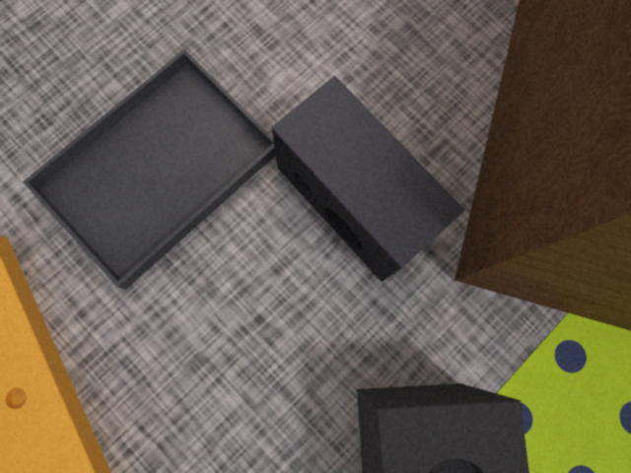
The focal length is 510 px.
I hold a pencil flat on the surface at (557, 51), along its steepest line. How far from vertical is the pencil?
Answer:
0 deg
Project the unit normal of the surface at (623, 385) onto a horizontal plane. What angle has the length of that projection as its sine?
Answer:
0 deg
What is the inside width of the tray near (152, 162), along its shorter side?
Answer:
7.2 cm
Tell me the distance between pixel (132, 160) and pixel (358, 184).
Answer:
13.2 cm
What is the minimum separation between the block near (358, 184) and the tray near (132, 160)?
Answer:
0.6 cm
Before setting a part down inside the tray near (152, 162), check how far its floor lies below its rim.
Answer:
1.1 cm
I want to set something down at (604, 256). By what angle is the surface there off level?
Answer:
90 deg
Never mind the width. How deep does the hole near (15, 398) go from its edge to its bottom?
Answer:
0.5 cm
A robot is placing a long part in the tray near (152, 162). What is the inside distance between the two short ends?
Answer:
10.6 cm
